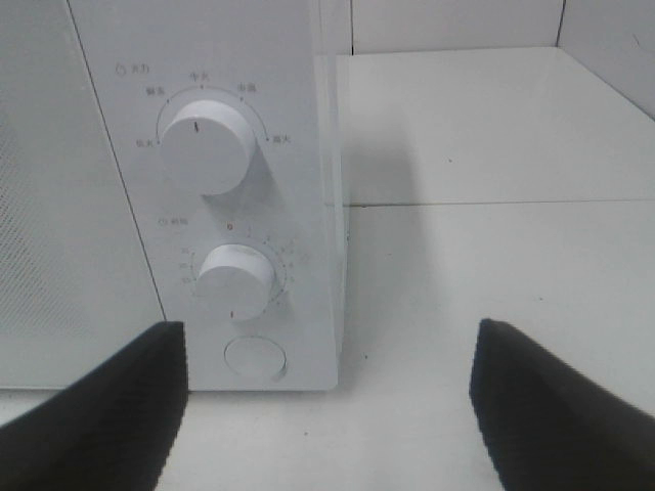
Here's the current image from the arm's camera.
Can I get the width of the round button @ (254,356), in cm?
Just about 3.6 cm.

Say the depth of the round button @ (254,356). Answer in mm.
Depth: 299 mm.

